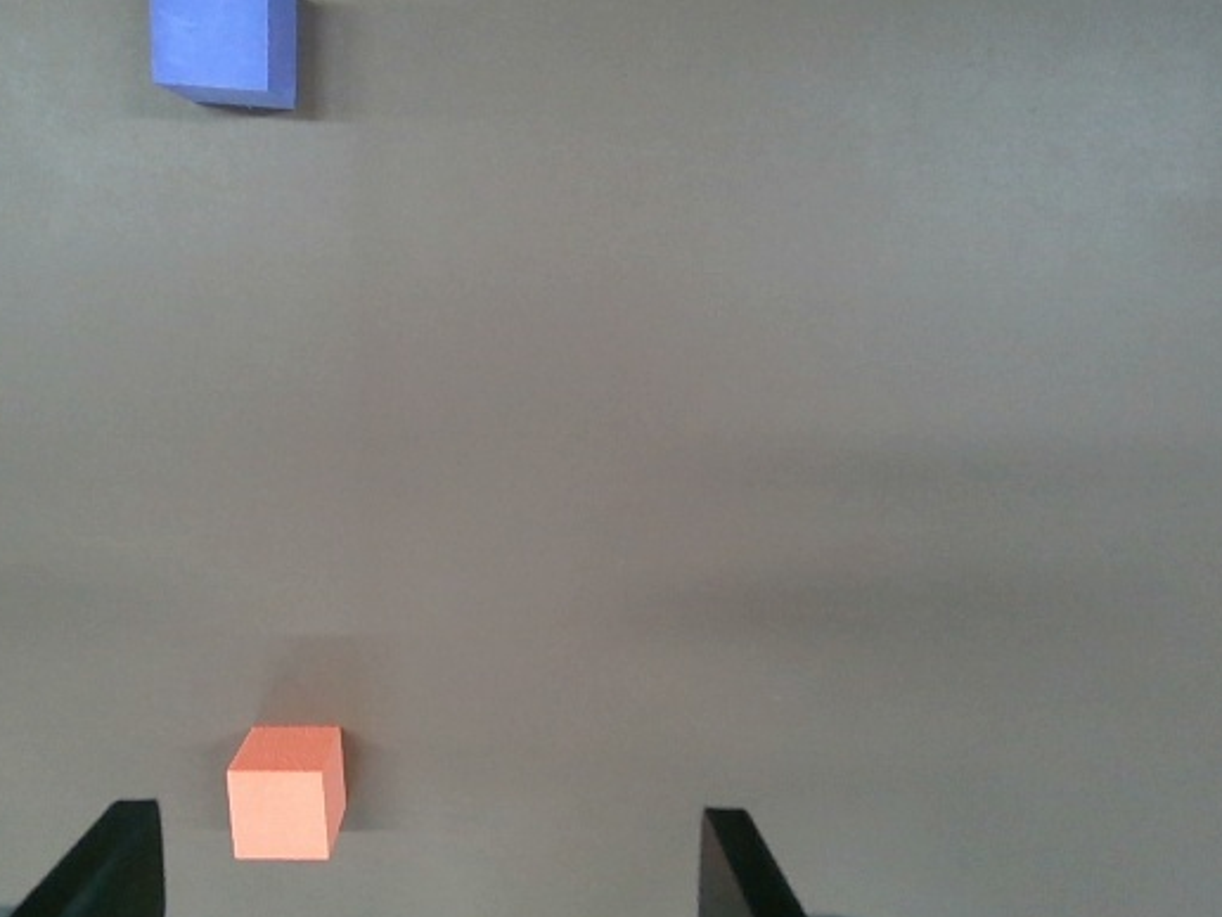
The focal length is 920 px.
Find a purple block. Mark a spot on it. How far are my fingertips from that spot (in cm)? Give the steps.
Where the fingertips would meet: pixel (440, 825), depth ≈ 16.4 cm
Purple block: pixel (226, 27), depth ≈ 45.4 cm
Forward = object depth − fingertip depth = 45.4 − 16.4 = 29.0 cm
Right of the fingertips ≈ -12.6 cm
Down from the fingertips ≈ -29.2 cm
Straight-line distance = √(forward² + right² + down²) = √(29.0² + (-12.6)² + (-29.2)²) = 43.0 cm
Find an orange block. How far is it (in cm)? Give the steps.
Pixel: (287, 794)
Edges: (286, 726), (286, 861)
Apparent size = 861 − 726 = 135 px
Physical size ≈ 8.5 cm
Depth = focal length × physical size / apparent size = 920 × 8.5 / 135 = 57.9 cm
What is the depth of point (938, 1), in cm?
50.0
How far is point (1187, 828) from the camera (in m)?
0.63
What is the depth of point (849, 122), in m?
0.52
